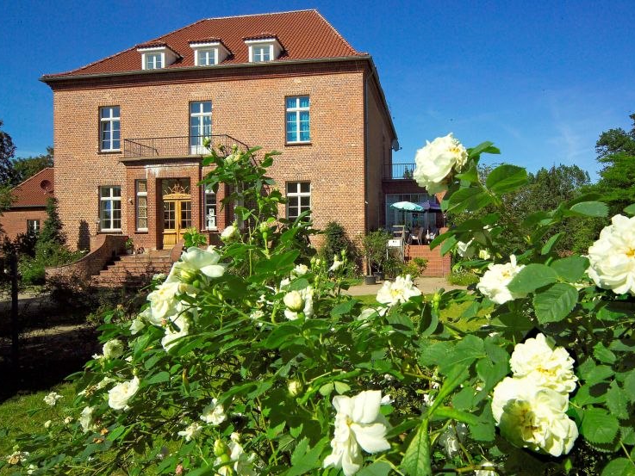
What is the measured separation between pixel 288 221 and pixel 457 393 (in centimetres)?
150

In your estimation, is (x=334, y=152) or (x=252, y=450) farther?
(x=334, y=152)

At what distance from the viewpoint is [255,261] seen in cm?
167

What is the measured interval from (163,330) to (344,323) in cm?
46

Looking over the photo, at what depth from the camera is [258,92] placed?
59.0 feet

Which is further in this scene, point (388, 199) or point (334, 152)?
point (388, 199)

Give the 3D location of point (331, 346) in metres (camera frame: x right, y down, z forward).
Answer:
(0.04, 0.26, 1.13)

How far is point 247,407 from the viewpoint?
52.0 inches

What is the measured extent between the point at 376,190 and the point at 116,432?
1971 cm

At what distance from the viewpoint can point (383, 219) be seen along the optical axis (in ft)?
69.3

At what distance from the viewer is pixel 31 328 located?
724 cm

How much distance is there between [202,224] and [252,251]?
1707 centimetres

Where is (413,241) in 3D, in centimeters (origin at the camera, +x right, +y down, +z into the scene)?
(424, 15, 2007)

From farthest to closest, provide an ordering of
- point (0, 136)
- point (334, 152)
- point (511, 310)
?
point (0, 136) → point (334, 152) → point (511, 310)

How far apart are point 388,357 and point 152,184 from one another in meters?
18.1

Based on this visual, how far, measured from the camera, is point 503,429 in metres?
0.71

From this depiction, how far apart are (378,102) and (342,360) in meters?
21.4

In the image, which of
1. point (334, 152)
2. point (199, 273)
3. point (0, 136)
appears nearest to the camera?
point (199, 273)

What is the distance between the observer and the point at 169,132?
18747 millimetres

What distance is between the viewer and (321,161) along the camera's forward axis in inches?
690

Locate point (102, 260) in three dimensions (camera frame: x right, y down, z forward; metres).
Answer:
(-7.46, 0.78, 16.93)

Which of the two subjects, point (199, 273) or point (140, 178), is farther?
point (140, 178)

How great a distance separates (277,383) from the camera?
1277 millimetres
